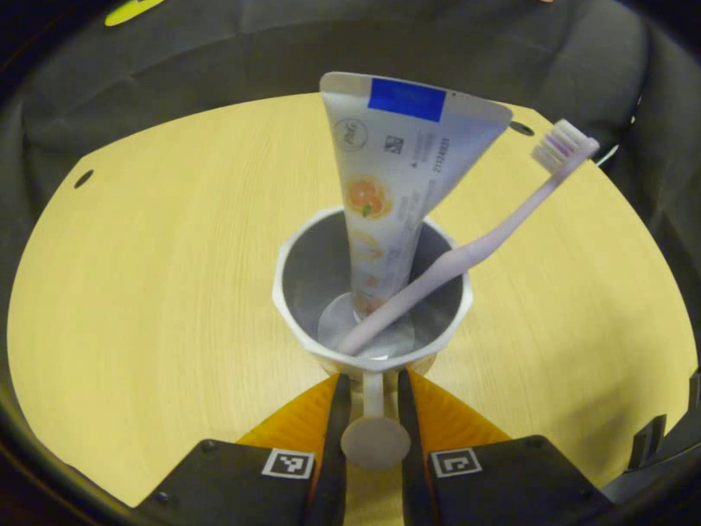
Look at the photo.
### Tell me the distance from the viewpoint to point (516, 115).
~0.39 m

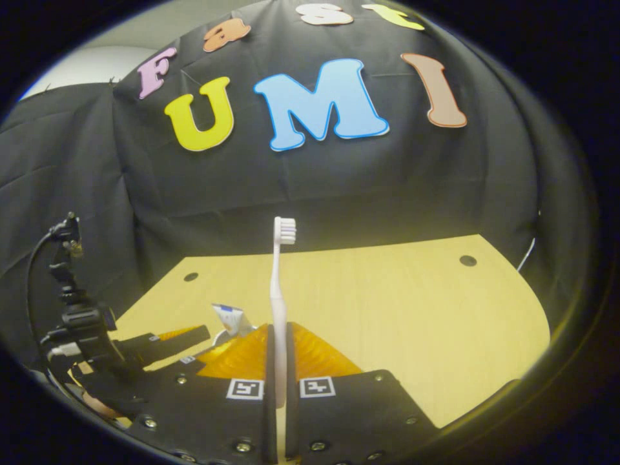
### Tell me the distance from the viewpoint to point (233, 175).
~0.68 m

